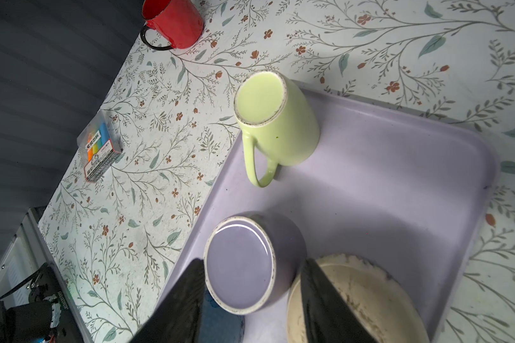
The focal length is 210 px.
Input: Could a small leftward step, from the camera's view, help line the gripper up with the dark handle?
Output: yes
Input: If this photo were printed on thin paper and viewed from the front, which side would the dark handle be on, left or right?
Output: left
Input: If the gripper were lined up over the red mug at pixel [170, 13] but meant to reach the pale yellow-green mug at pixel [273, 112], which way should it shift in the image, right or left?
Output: right
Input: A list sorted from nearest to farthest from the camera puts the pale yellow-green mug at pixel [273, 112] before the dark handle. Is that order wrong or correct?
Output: correct
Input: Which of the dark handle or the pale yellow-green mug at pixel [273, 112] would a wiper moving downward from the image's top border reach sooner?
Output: the dark handle
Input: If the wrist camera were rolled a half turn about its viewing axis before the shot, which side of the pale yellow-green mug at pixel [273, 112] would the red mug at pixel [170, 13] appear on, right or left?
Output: right
